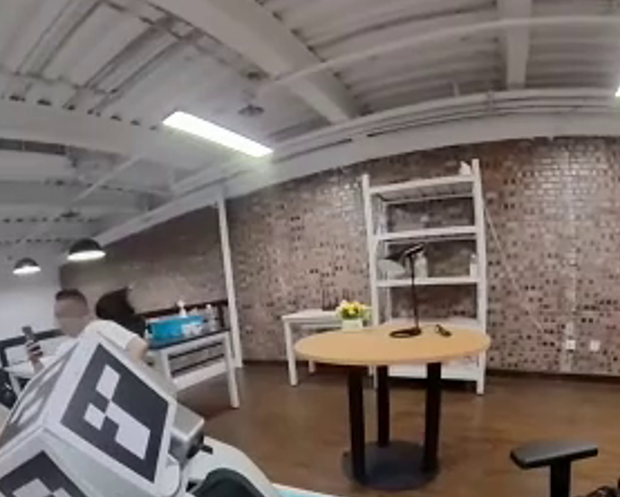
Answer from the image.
Is pixel [397, 139] less than 2 m from the camera?
No
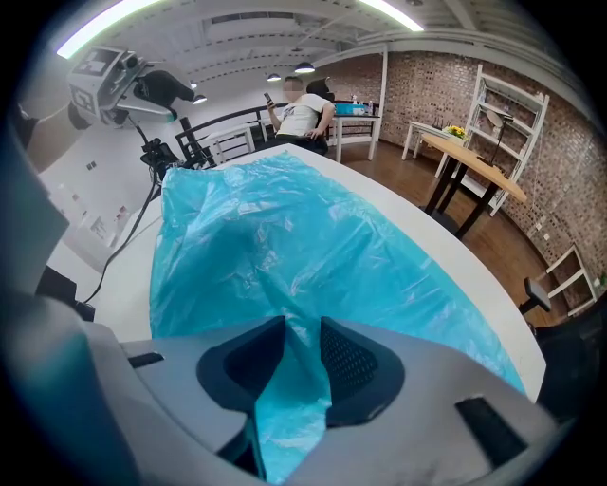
Is pixel [267, 307] less than 0.07 m from the camera?
No
